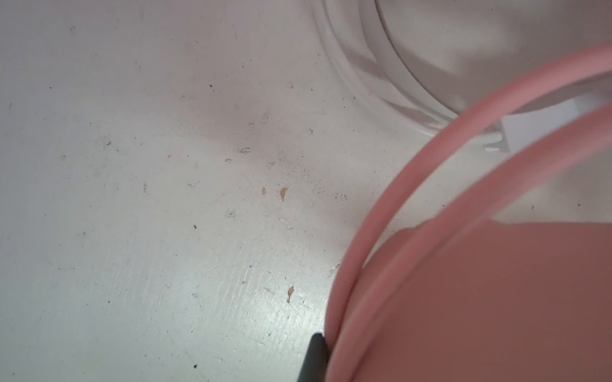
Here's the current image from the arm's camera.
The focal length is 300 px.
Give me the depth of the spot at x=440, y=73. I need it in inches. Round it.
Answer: 7 in
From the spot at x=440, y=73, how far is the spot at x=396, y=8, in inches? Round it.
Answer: 2 in
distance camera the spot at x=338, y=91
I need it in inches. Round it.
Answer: 7 in
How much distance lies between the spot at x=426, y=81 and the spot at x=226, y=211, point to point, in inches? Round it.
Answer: 6 in
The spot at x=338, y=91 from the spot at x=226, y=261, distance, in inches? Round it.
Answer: 5 in
